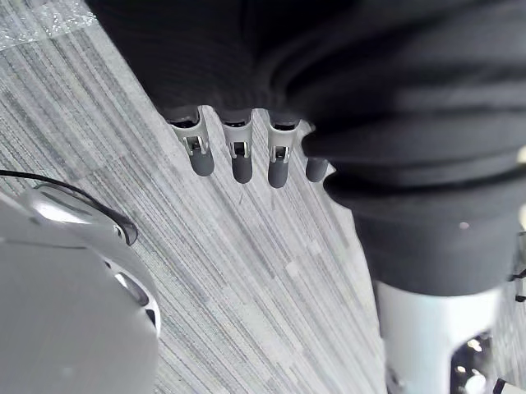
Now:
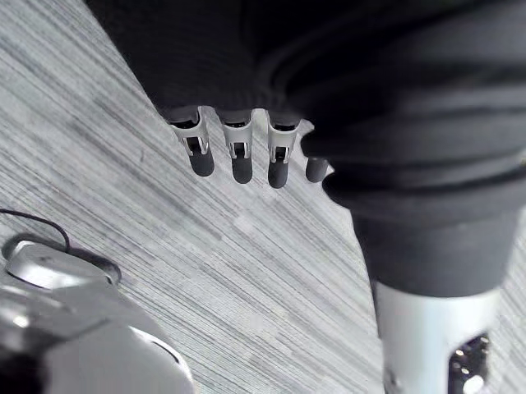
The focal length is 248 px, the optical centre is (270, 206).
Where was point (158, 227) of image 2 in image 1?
[230, 250]
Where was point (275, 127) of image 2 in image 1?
on the gripper
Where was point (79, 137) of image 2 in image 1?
hidden
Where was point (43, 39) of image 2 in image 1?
hidden
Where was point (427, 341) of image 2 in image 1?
on the gripper
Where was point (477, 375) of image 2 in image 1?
on the gripper
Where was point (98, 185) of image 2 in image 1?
[202, 207]
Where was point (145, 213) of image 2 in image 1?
[226, 236]
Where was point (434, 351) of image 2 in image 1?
on the gripper
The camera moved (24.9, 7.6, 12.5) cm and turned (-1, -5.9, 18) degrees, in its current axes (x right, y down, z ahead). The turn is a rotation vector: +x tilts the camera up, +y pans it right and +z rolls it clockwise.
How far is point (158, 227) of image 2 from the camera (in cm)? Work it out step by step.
Same point in image 1: (230, 250)
Lens distortion: small
With the camera's turn undone = (230, 250) rotated by (1, 5.9, -18) degrees = (270, 251)
Shift in x = 270 - 158 = 112 px
Pixels from centre = 270 - 270 = 0 px
Depth = (focal length * move right - pixels from centre * move ahead) / shift = (248 * 24.9 - 0 * 12.5) / 112 = (6175.2 - 0) / 112 = 6175.2 / 112 = 55.1 cm
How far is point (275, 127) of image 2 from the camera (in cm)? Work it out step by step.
Same point in image 1: it moves with the camera, so can't triangulate
Depth by eye ≈ 14.2 cm
